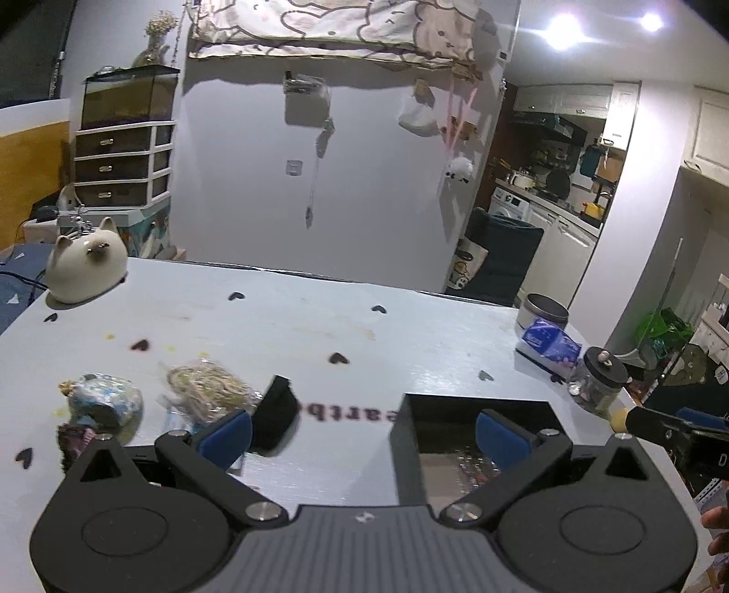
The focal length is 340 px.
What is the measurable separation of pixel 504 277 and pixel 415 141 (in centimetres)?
73.1

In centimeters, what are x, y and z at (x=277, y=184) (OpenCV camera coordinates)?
(-30.5, -53.2, 111.1)

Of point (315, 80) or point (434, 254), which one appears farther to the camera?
point (434, 254)

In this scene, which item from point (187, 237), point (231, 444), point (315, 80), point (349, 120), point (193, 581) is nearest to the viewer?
point (193, 581)

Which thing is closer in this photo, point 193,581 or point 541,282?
point 193,581

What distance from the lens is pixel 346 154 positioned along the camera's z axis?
106.9 centimetres

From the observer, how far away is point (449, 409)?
1.204 feet

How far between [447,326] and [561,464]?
555 millimetres

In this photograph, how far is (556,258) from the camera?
208.2 cm

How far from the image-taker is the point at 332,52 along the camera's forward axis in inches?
32.14

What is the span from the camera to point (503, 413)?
1.243ft

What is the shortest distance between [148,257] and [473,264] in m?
1.284

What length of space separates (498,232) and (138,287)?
4.278ft

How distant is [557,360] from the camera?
0.541 metres

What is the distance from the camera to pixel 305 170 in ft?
3.582

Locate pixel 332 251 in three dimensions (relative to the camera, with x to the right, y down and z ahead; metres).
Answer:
(-0.114, -0.312, 1.268)

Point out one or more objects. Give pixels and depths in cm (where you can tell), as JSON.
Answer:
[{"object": "black open box", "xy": [479, 452]}, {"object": "table", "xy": [319, 329], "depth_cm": 53.6}, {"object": "cream cat-shaped pot", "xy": [87, 265], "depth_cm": 43.2}]

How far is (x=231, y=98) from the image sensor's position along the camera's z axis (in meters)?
0.904
